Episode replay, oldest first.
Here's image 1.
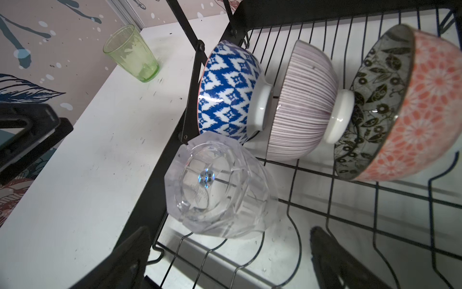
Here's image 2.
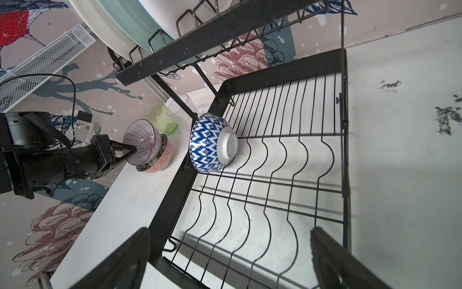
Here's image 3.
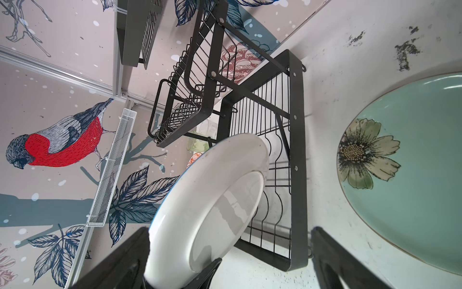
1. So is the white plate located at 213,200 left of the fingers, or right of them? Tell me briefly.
Should be left.
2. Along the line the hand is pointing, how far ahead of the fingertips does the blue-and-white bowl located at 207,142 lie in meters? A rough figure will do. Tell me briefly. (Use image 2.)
0.19 m forward.
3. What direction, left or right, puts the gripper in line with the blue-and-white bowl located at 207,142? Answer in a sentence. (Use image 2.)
I'd say left.
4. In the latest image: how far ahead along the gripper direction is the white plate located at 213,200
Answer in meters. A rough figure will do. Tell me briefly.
Something like 0.05 m.
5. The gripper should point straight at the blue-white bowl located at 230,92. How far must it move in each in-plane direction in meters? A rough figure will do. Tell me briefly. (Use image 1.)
Approximately 0.00 m right and 0.06 m up.
